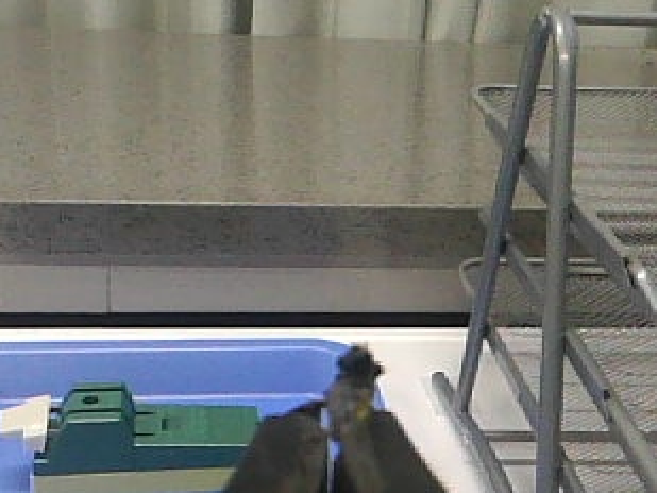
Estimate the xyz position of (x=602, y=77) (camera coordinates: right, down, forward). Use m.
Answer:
(0.287, -0.177, 1.094)

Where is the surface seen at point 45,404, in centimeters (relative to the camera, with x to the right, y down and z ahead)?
(-14.9, 8.4, 55.2)

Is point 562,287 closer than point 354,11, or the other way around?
point 562,287

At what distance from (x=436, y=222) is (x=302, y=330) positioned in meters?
0.12

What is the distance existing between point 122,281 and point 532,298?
323 mm

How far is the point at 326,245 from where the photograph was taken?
723 millimetres

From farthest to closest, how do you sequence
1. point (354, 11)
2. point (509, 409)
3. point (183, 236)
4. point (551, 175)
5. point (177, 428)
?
point (354, 11)
point (183, 236)
point (509, 409)
point (177, 428)
point (551, 175)

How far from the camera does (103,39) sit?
1166mm

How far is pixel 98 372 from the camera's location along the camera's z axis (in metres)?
0.64

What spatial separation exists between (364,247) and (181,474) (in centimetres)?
23.8

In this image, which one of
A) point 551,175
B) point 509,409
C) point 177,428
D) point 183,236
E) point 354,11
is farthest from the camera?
point 354,11

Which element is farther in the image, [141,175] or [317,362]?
[141,175]

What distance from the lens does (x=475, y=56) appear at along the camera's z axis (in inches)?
46.83

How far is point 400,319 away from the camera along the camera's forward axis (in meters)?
0.76

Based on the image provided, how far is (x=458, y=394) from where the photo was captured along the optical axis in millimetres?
624

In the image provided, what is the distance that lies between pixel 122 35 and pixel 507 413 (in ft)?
2.44

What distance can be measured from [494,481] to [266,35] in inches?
31.50

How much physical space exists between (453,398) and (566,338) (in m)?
0.20

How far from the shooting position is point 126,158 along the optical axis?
0.78 meters

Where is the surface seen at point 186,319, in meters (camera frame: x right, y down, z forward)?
(-0.102, 0.052, 0.744)

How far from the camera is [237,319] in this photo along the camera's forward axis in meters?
0.75

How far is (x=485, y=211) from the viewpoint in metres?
0.69
